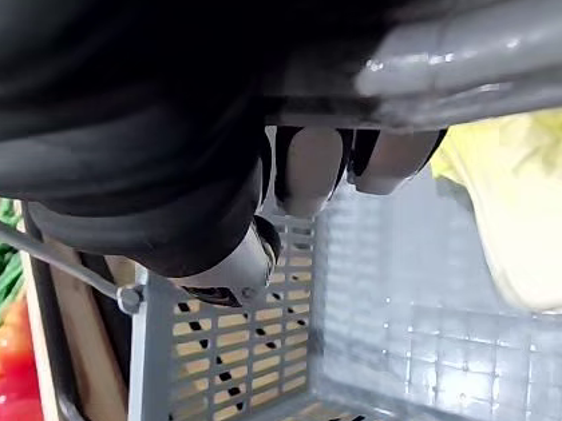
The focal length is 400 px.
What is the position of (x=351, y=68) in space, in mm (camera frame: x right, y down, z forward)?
(11, -22, 68)

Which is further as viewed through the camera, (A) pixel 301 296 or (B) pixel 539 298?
(A) pixel 301 296

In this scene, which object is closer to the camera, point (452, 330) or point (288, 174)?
point (288, 174)

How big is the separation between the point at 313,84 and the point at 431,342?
0.299m

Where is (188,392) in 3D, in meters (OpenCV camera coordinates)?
(-0.067, 0.131, 0.273)

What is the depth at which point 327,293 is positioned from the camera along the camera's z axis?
1.233 ft

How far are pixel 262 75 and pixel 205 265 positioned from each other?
38 mm

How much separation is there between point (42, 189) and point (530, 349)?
321mm

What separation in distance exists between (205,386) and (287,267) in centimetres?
12.7

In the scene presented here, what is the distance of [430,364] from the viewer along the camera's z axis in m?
0.316

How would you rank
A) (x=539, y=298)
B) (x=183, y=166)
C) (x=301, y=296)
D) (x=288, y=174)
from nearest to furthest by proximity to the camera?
(x=183, y=166)
(x=288, y=174)
(x=539, y=298)
(x=301, y=296)

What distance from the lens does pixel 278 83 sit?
0.234ft

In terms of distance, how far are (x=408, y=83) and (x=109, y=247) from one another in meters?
0.058

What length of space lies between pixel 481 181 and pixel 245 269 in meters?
0.216

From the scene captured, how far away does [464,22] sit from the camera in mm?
62

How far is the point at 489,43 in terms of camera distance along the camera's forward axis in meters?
0.061

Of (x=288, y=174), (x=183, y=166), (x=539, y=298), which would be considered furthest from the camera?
(x=539, y=298)

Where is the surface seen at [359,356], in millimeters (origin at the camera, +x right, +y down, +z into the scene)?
(67, 126, 346)

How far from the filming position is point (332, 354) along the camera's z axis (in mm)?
360

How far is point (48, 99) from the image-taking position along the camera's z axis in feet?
0.159

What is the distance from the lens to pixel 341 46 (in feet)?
0.223

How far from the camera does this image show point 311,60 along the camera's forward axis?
0.069 m

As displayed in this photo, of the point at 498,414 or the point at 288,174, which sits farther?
the point at 498,414
